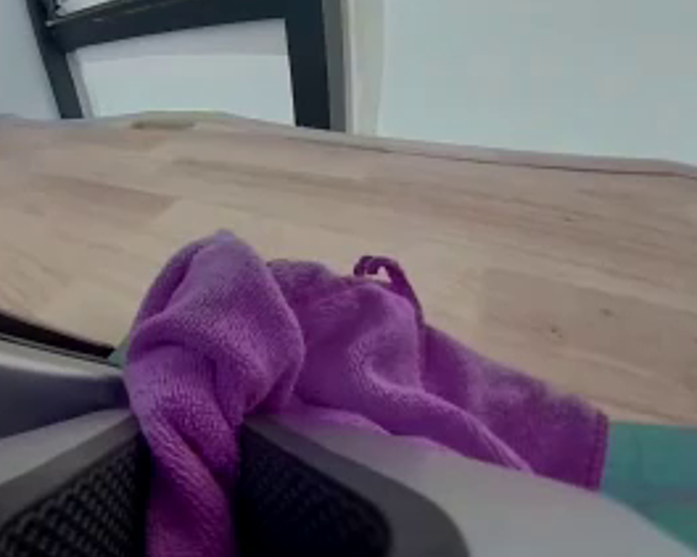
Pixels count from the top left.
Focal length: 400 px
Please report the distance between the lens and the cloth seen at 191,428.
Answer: About 0.086 m from the camera.
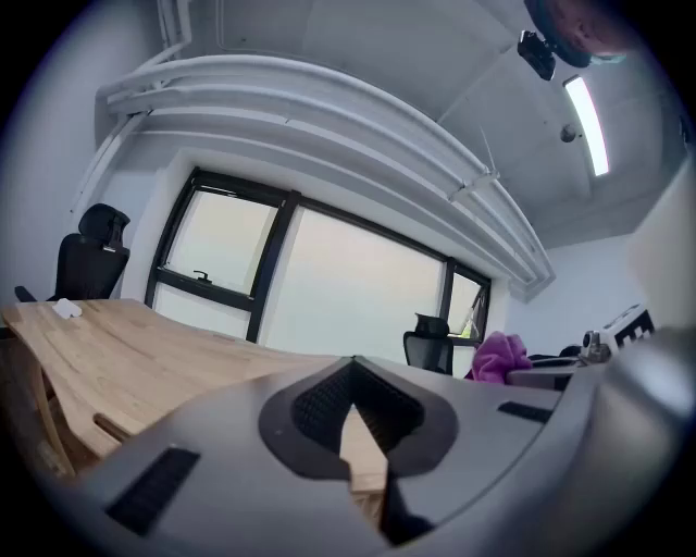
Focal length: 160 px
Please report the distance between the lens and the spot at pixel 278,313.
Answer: About 1.116 m from the camera.
